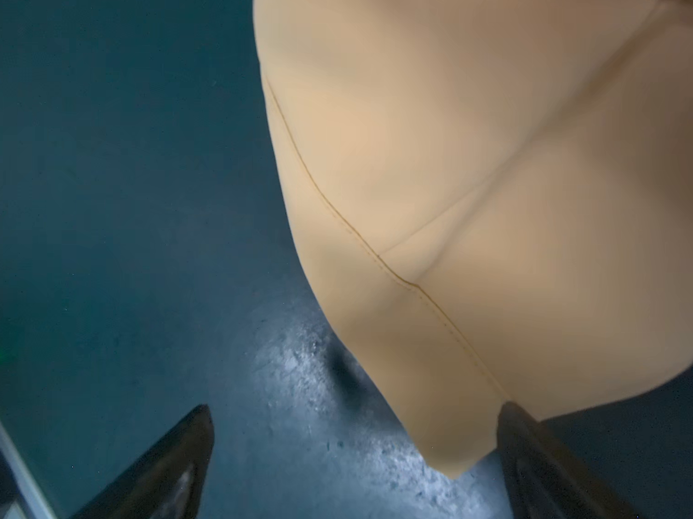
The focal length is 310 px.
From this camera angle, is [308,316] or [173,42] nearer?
[308,316]

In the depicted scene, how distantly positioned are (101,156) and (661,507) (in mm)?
289

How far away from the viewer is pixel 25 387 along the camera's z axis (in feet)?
0.621

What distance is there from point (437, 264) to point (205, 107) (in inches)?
5.47

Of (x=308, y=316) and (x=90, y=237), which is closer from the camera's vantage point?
(x=308, y=316)

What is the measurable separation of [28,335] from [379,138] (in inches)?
9.14

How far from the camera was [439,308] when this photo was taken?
0.121 metres

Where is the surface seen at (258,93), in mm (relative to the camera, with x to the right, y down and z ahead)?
(-43, -77, 150)

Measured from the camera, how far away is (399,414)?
125 mm

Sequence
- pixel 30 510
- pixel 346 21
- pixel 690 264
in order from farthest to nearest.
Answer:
pixel 30 510
pixel 346 21
pixel 690 264

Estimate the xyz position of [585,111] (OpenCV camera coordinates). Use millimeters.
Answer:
(84, -49, 106)

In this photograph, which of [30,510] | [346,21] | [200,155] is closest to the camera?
[346,21]

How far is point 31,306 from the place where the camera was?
0.626 feet

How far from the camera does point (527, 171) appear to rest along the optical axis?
0.361 feet

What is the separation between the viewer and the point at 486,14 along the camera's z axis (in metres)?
0.114

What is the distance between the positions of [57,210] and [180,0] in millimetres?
136

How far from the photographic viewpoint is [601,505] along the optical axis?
0.061 m

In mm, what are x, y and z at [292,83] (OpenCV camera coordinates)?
(-24, -75, 139)

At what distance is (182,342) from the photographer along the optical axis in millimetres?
159

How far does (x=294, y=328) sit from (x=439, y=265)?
6.9cm

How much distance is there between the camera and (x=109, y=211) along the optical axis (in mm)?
177

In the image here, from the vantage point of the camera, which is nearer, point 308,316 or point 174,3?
point 308,316

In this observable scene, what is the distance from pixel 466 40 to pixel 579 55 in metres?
0.039
